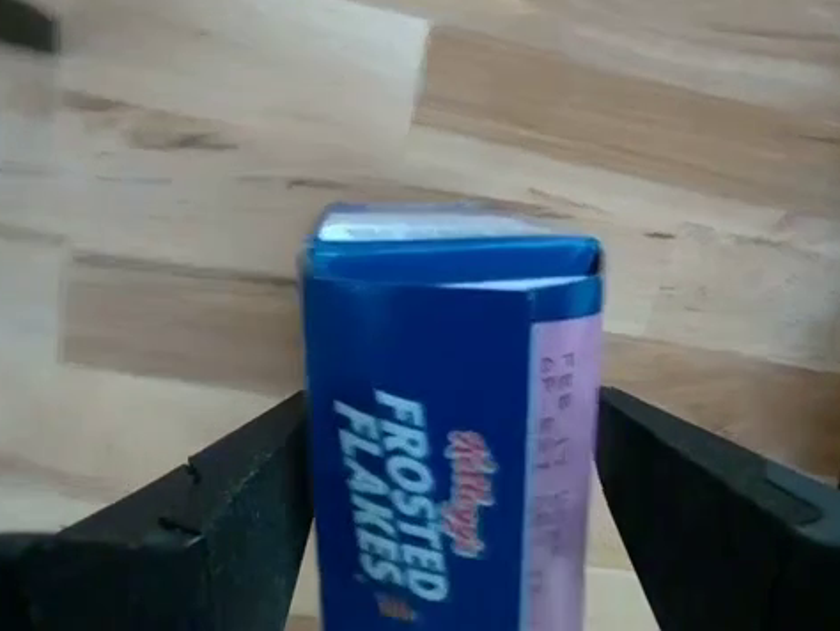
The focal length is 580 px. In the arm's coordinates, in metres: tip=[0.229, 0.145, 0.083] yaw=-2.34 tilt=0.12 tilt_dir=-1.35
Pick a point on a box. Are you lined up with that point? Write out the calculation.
Box: pixel (452, 295)
Going straight down, the gripper lands at: (461, 412)
Offset right in the image ≈ -0.006 m
Offset up in the image ≈ 0.028 m
Image right, in the arm's axes = (cos(yaw), sin(yaw)) = (cos(-2.34), sin(-2.34)) = (-0.696, -0.718)
Image up, in the arm's axes = (-sin(yaw), cos(yaw)) = (0.718, -0.696)
Move = offset right × image right + offset up × image up = -0.006 × (-0.696, -0.718) + 0.028 × (0.718, -0.696) = (0.024, -0.015) m
Target = tip + move = (0.229, 0.145) + (0.024, -0.015) = (0.253, 0.130) m
Distance to move = √(0.024² + (-0.015)²) = 0.028 m
Lined up (within 0.02 m)? 0.028 ≥ 0.02, so no
